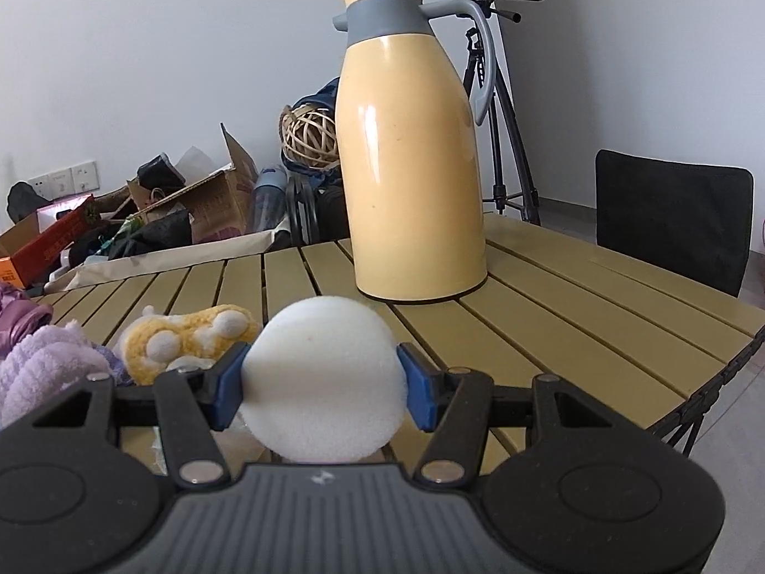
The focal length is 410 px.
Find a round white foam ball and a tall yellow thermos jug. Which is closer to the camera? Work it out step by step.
Round white foam ball: at (323, 381), depth: about 11.8 cm
Tall yellow thermos jug: at (412, 166), depth: about 34.8 cm
Comparison: 11.8 < 34.8
Closer: round white foam ball
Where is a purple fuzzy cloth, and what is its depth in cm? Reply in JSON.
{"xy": [47, 370], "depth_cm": 18.5}
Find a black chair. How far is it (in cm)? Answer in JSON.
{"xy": [671, 221], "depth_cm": 43.8}
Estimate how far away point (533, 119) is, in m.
2.224
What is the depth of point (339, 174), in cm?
104.2
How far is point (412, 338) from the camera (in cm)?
31.7
